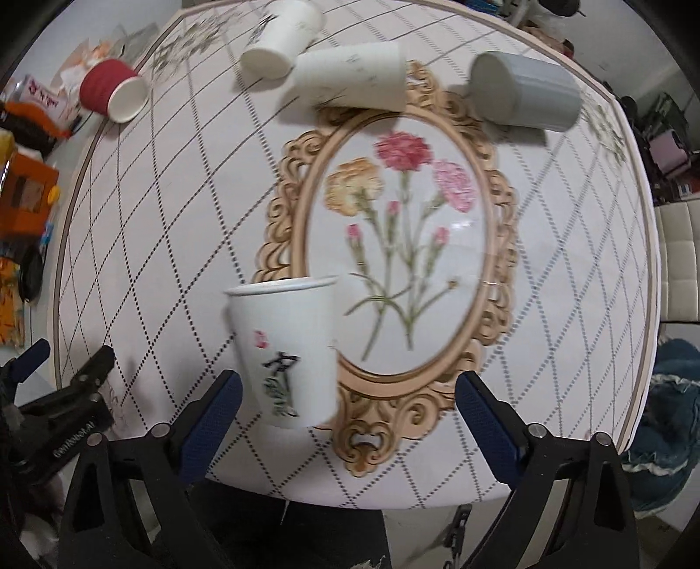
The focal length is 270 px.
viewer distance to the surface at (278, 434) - 0.199 m
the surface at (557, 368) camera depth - 0.204 m
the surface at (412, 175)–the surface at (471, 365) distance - 0.166 m
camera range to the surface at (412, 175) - 0.204 m
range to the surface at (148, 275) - 0.199 m
